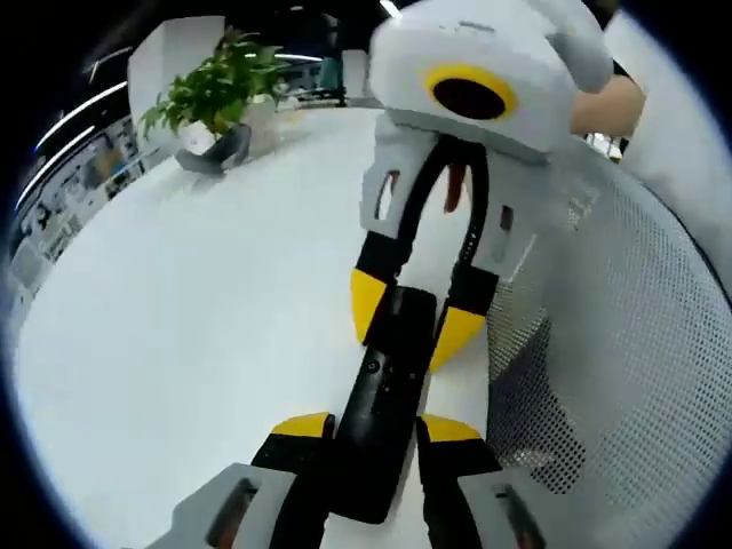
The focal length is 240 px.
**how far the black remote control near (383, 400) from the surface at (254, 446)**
around 8.2 cm

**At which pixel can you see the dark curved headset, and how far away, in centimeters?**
not visible

